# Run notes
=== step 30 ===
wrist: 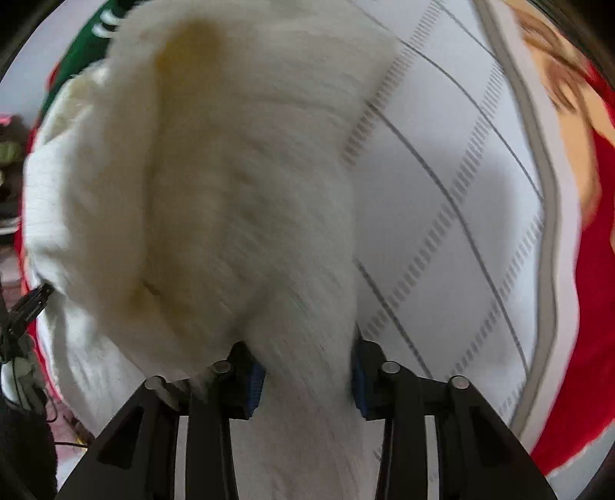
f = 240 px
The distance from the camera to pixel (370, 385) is 69 millimetres.
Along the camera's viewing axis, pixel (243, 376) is 70 millimetres out.
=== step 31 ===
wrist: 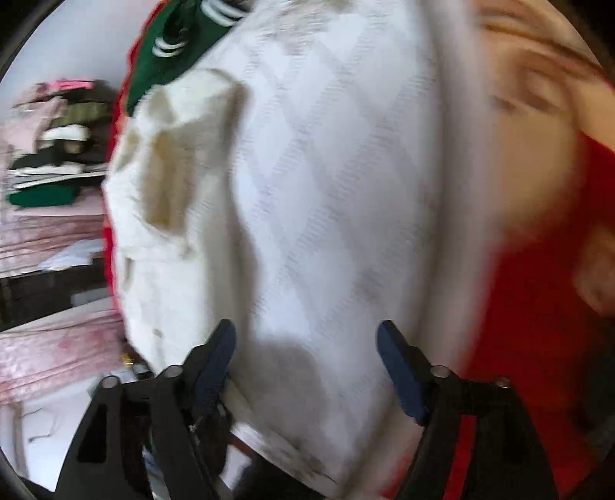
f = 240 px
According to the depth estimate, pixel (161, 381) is 62 millimetres from the camera.
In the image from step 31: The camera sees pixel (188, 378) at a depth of 69 millimetres.
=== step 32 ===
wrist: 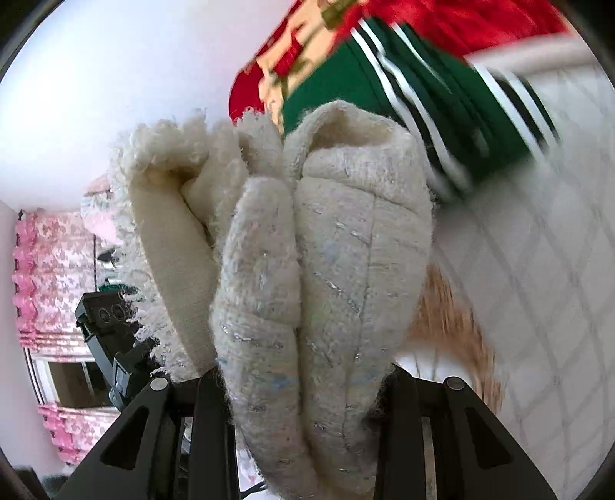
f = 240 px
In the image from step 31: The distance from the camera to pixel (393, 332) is 95 millimetres.
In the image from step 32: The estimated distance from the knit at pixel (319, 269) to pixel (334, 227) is 14 millimetres.
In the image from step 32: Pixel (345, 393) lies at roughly 70 millimetres from the camera.
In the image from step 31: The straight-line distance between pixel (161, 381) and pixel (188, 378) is 10 millimetres.
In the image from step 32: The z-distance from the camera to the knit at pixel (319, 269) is 73 millimetres.
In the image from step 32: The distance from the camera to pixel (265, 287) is 67 millimetres.
